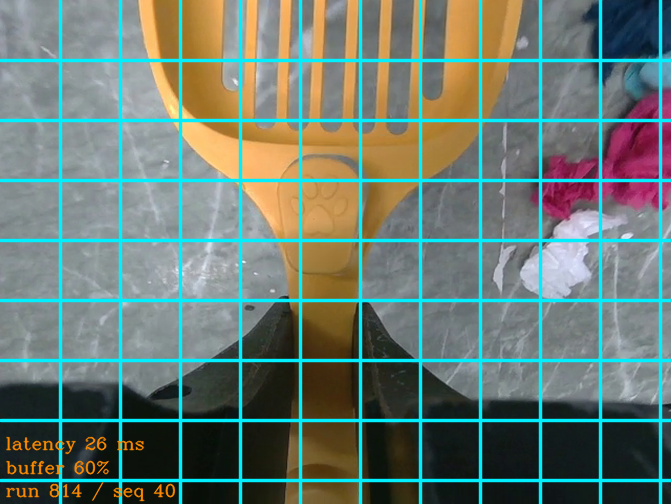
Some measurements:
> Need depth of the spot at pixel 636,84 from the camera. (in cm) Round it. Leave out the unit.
26
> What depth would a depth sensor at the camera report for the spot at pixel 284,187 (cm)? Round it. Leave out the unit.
12
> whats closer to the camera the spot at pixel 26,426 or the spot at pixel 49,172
spot at pixel 26,426
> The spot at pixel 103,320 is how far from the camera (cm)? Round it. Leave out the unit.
29
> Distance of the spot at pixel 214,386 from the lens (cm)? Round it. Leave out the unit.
8
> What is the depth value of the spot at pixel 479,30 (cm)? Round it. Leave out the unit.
14
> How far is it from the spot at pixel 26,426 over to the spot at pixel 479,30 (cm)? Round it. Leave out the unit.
15
